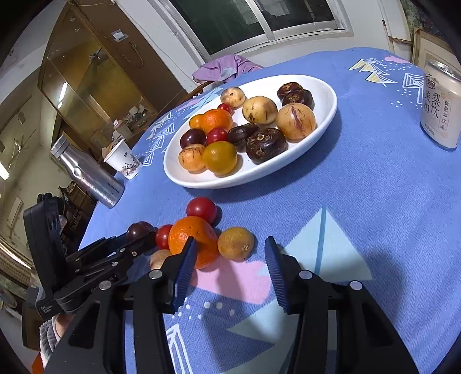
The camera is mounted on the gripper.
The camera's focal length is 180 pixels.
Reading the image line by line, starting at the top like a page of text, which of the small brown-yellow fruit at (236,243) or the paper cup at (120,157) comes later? the small brown-yellow fruit
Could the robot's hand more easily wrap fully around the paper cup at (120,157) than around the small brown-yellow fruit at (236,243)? no
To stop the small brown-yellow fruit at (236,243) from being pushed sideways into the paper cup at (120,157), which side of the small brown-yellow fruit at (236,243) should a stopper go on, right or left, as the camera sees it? left
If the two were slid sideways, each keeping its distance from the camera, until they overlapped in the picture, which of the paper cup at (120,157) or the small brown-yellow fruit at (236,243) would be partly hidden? the paper cup
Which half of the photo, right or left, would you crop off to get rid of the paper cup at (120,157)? left
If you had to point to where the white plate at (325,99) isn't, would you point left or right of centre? left
